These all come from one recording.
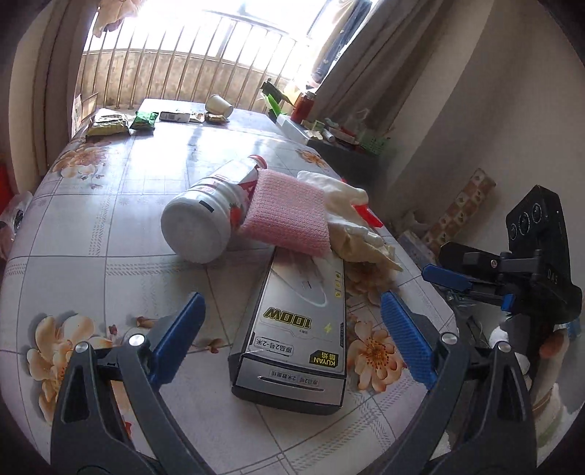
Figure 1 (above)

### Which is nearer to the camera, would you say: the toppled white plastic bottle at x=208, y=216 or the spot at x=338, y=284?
The toppled white plastic bottle at x=208, y=216.

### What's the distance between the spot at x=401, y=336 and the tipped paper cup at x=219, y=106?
0.801 m.

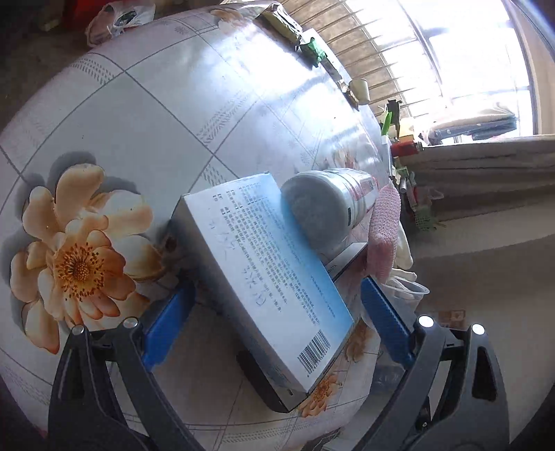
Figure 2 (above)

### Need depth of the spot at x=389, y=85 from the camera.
1.573 m.

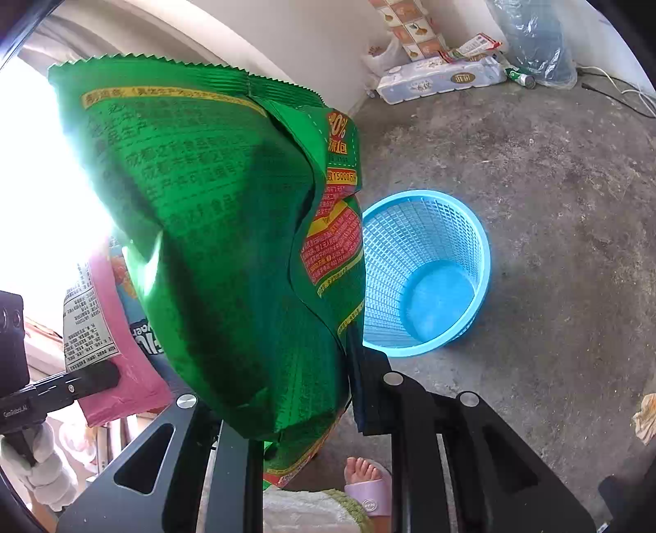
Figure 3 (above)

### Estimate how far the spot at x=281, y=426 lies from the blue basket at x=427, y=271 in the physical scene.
0.496 m.

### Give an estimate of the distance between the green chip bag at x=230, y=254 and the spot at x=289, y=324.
0.029 m.

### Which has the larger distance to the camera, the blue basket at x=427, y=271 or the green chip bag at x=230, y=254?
The blue basket.

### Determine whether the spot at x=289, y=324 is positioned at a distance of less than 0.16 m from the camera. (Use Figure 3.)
Yes.

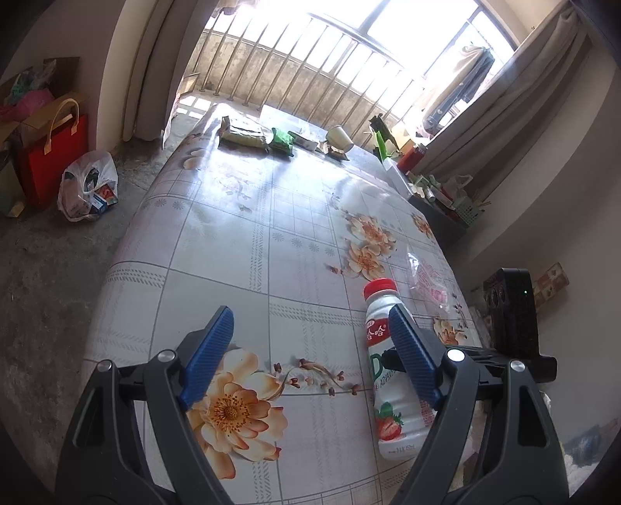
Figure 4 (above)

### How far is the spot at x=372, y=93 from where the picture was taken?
1.794 m.

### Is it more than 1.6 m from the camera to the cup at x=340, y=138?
No.

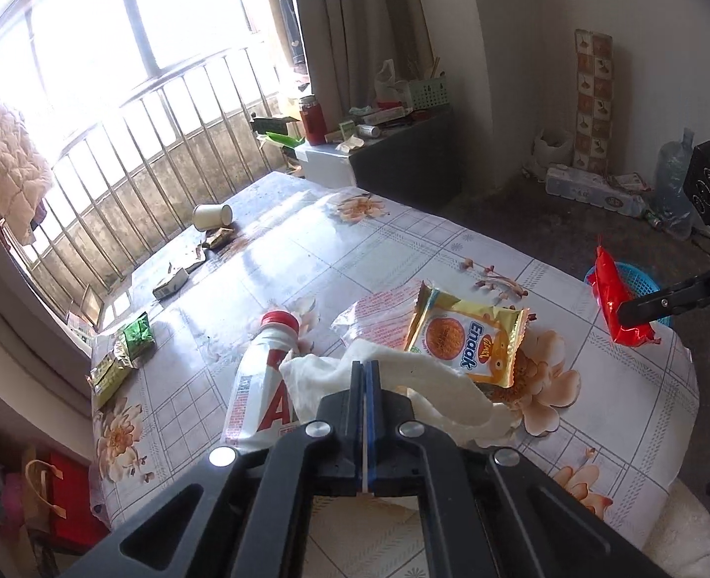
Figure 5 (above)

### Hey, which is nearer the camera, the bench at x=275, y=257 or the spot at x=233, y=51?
The bench at x=275, y=257.

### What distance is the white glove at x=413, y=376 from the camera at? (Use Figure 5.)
0.137 m.

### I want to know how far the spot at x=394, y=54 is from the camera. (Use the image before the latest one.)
1.554 m.

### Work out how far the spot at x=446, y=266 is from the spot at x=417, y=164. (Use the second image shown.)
0.735 m.

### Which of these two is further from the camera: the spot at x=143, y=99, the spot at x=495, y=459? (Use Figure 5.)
The spot at x=143, y=99.

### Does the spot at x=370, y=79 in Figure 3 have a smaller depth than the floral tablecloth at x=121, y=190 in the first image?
No.

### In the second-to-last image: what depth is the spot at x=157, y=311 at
0.156 m.

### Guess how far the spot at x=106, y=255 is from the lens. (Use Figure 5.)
1.600 m.

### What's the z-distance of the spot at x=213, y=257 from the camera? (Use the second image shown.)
0.096 m.

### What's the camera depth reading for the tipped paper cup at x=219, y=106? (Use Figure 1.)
0.652 m.

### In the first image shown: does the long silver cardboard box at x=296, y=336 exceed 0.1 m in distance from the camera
Yes.

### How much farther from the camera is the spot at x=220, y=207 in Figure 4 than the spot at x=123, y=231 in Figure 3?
0.225 m.

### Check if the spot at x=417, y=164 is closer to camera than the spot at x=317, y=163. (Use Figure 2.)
No.

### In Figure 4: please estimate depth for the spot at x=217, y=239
0.237 m.

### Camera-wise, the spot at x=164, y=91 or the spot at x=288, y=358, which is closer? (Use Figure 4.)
The spot at x=288, y=358.

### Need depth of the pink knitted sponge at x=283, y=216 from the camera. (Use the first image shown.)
0.213 m.

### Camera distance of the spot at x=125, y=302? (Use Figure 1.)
0.140 m.

